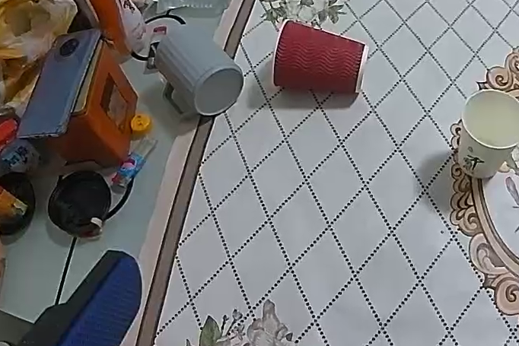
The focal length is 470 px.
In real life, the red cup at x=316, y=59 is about 10.8 cm long.
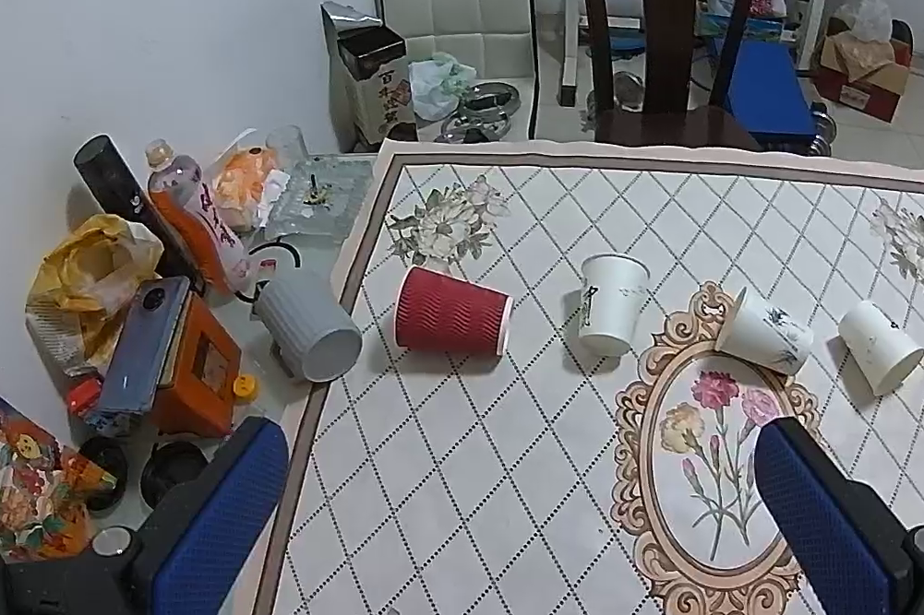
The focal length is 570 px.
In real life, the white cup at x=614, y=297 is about 10.3 cm long.
